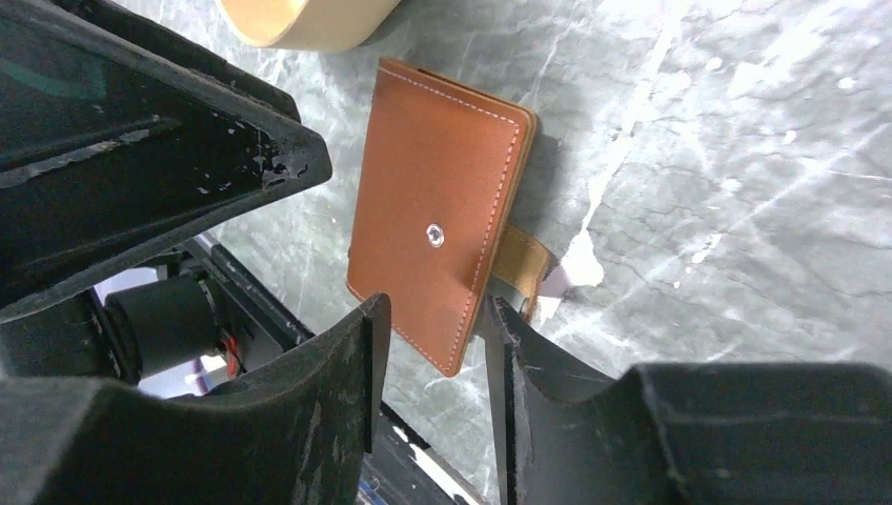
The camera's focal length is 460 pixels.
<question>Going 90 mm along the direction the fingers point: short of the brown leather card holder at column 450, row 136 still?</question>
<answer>no</answer>
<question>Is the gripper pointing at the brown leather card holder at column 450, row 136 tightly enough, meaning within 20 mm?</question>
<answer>no</answer>
